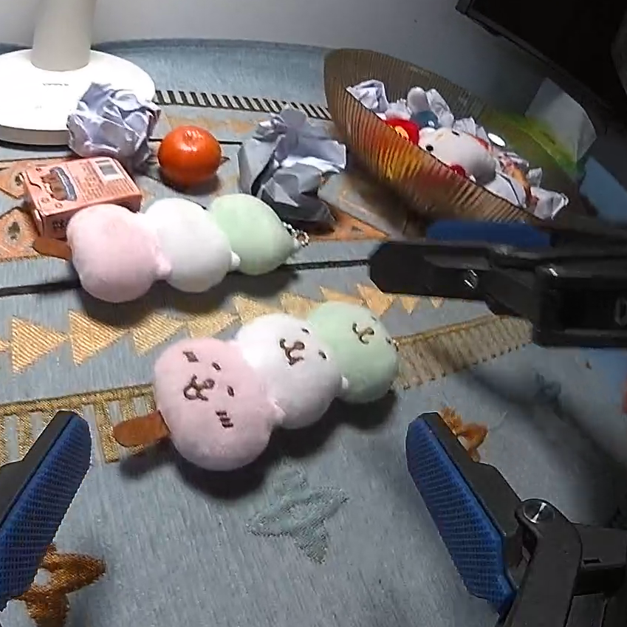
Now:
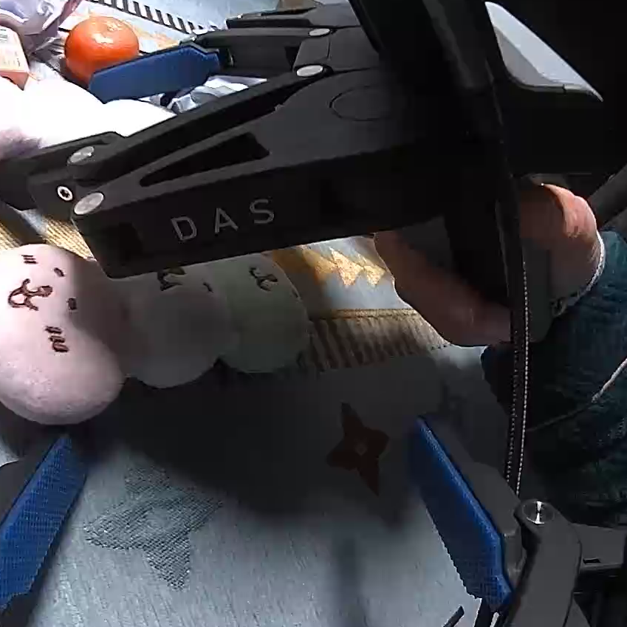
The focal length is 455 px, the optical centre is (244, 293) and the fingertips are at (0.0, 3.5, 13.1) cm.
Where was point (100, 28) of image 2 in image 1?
[183, 138]
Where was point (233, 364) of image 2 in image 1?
[346, 399]
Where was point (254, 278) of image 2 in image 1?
[356, 334]
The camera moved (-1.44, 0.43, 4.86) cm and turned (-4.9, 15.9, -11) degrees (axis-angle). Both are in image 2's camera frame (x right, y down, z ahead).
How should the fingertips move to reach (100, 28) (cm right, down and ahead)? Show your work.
Same point in image 1: (183, 138)
Lens distortion: too large to triangulate
Depth by eye ≈ 19.0 cm
Right of the camera ≈ -7.2 cm
Down from the camera ≈ -13.2 cm
Offset = (right, down, depth) - fingertips = (-7.2, -13.2, 19.0) - (0.0, 3.5, 13.1) = (-7.2, -16.7, 5.9) cm
Between the fingers? no
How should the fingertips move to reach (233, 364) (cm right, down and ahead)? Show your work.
Same point in image 1: (346, 399)
Lens distortion: too large to triangulate
Depth by eye ≈ 14.7 cm
Right of the camera = (x - centre x) * depth / focal length = (233 - 244) * 14.7 / 455 = -0.4 cm
Down from the camera = (y - centre y) * depth / focal length = (364 - 293) * 14.7 / 455 = 2.3 cm
Offset = (right, down, depth) - fingertips = (-0.4, 2.3, 14.7) - (0.0, 3.5, 13.1) = (-0.4, -1.2, 1.6) cm
Between the fingers? no
